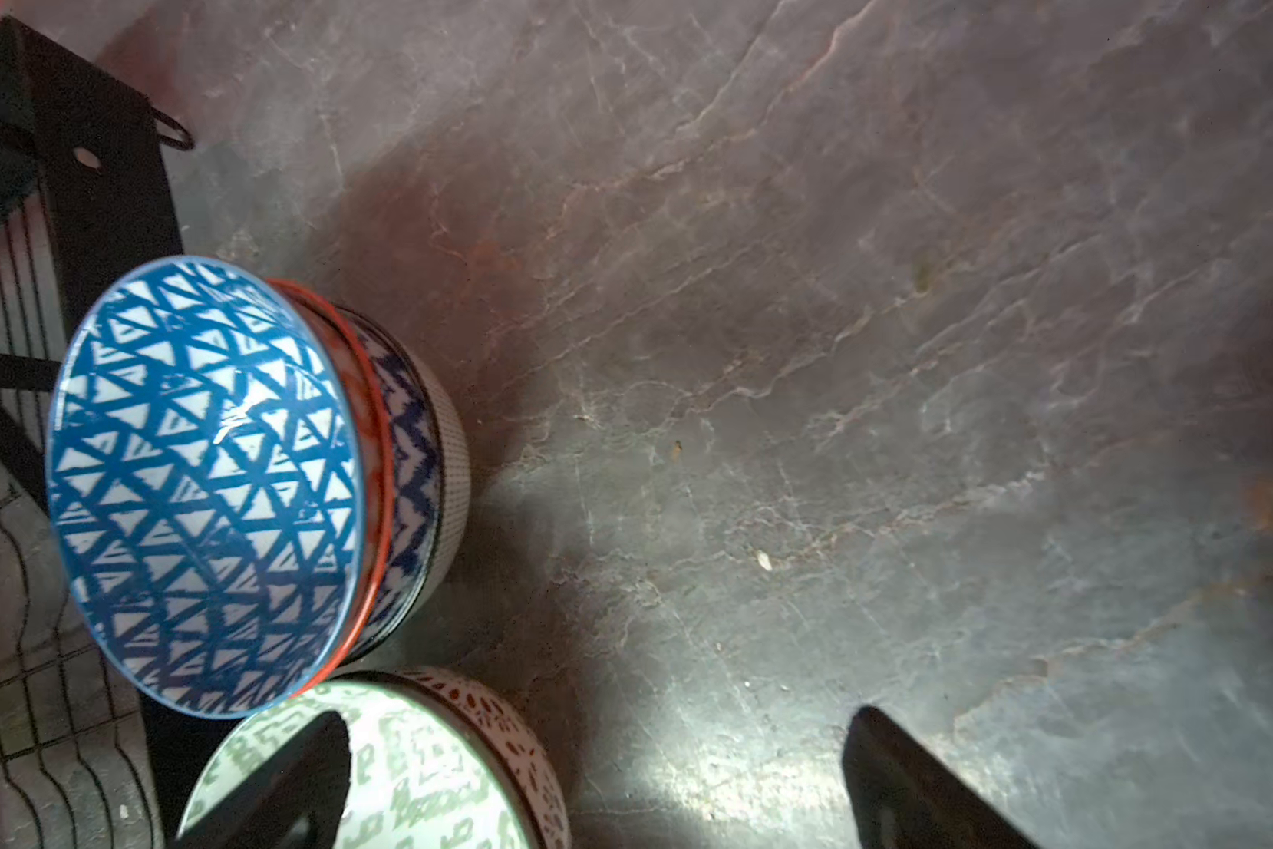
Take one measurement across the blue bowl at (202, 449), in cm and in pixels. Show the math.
Actual size ≈ 11.6 cm
Opposite edges: (164, 260), (246, 714)
Size in the image = √((246 - 164)² + (714 - 260)²) = 461 px
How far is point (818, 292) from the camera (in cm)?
17.2
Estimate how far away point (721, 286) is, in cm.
18.3
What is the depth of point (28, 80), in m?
0.211
